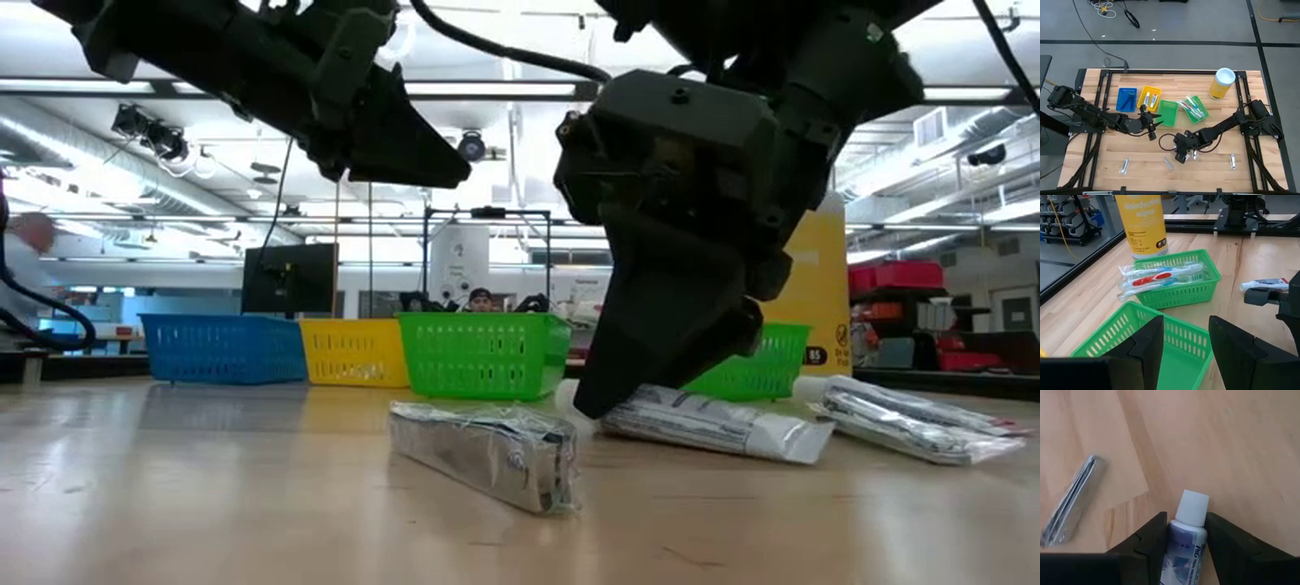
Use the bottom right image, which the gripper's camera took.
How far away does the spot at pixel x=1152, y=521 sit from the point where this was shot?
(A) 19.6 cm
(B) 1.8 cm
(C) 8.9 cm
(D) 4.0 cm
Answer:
(C) 8.9 cm
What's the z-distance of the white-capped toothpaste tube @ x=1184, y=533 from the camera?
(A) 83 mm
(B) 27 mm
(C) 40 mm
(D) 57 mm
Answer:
(A) 83 mm
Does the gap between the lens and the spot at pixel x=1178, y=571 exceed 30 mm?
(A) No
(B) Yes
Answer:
(B) Yes
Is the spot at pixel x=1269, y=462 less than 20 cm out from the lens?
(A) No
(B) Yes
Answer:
(B) Yes
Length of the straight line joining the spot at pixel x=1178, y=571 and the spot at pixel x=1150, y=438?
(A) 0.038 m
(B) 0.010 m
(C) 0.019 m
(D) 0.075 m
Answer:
(D) 0.075 m
